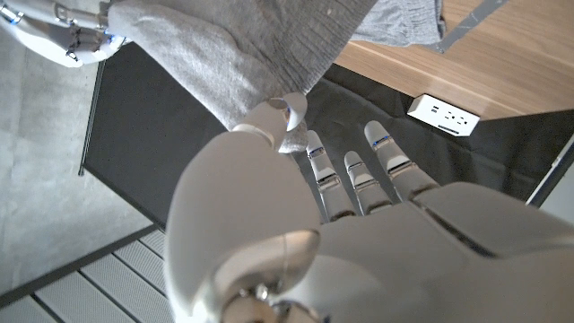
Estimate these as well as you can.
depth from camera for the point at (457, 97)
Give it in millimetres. Approx. 459 millimetres.
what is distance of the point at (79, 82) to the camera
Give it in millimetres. Approx. 886 millimetres.
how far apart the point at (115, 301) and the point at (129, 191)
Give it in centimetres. Approx. 79.4 centimetres.
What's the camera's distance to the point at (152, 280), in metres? Approx. 1.376 metres.
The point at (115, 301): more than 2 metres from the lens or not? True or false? False.
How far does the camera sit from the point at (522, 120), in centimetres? Approx. 51.4 centimetres.
